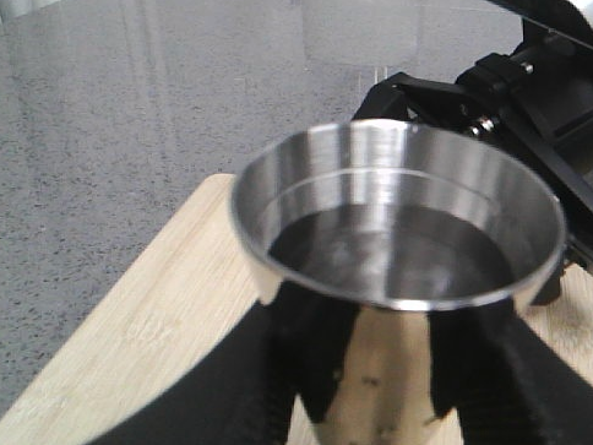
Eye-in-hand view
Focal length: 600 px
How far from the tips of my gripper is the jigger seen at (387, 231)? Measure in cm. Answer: That's about 2.1 cm.
